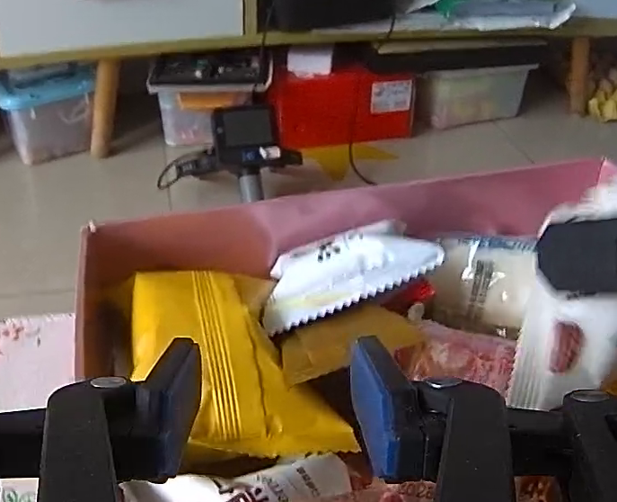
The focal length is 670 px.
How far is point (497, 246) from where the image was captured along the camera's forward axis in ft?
0.820

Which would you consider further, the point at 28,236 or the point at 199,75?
the point at 199,75

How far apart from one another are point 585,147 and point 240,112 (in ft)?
2.106

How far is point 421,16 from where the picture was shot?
97.6 cm

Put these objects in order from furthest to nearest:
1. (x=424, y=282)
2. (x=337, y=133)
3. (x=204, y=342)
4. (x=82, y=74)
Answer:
(x=337, y=133)
(x=82, y=74)
(x=424, y=282)
(x=204, y=342)

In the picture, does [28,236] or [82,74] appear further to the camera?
[82,74]

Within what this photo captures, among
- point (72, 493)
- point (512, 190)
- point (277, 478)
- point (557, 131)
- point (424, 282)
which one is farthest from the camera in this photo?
point (557, 131)

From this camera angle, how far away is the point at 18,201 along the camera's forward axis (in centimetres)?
93.0

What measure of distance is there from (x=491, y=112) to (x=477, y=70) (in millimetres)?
101

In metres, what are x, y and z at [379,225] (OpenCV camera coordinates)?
(0.030, -0.011, 0.287)

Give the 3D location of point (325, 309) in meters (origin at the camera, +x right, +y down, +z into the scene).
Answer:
(0.006, 0.019, 0.215)

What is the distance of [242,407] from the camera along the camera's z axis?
7.45 inches

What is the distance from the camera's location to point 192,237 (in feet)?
0.893

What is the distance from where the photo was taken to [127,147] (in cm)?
105.1

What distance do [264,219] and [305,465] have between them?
4.98 inches

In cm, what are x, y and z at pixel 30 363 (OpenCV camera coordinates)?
(-11.3, 4.8, 25.7)

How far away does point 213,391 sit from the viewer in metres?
0.191

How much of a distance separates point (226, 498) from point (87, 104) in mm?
937

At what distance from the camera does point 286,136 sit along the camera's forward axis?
103.6 cm

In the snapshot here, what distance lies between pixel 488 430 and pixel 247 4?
0.911 metres

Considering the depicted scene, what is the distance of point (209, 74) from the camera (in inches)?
38.30

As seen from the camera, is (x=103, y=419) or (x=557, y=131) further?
(x=557, y=131)

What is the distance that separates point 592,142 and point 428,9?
1.324 feet
